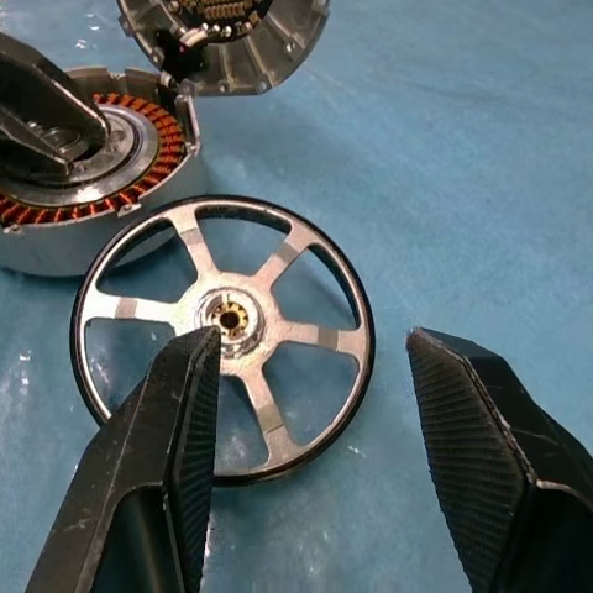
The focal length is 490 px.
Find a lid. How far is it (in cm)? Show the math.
Position in the image: (210, 46)
Edge pixels: (141, 47), (313, 47)
Span in the image = 313 − 141 = 172 px
True span ≈ 6.6 cm
Depth = focal length × true span / span in the image = 490 × 6.6 / 172 = 18.8 cm
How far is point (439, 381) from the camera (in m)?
0.089
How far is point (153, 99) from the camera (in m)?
0.199
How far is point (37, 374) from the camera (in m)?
0.153
